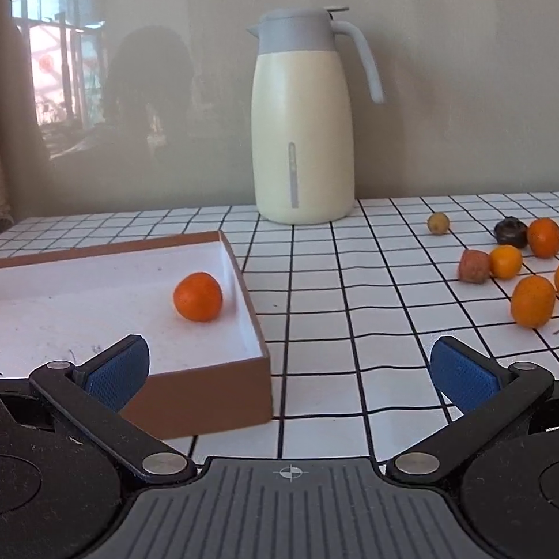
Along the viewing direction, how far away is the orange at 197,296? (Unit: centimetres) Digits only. 32.6
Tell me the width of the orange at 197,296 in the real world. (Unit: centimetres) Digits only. 3.9
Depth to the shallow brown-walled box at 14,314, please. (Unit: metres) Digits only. 0.345
